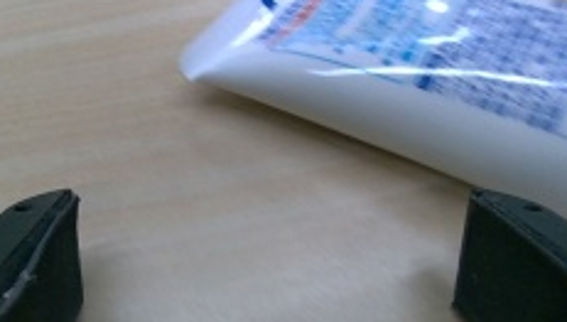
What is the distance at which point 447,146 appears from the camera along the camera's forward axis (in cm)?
11.3

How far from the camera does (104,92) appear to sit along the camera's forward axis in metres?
0.130

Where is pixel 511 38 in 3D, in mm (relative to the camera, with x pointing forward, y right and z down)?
(112, 44, -24)

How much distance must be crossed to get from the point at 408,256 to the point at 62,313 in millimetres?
71

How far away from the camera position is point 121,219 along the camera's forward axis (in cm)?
11.3

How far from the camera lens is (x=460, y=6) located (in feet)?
0.391

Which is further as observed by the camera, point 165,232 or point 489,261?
point 165,232

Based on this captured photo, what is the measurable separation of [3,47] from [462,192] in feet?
0.394

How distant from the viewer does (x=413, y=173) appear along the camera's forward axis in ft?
0.417

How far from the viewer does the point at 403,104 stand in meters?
0.113

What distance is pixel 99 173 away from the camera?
11.8 centimetres

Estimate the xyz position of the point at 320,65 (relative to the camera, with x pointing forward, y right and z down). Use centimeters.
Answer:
(11.8, 0.7, -2.1)

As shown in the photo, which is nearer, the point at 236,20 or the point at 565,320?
the point at 565,320

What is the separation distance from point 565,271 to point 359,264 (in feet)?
0.155

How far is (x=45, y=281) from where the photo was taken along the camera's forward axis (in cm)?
7.3

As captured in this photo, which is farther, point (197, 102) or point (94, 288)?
point (197, 102)

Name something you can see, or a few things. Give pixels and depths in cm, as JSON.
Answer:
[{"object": "tube", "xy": [494, 94], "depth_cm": 10.8}]
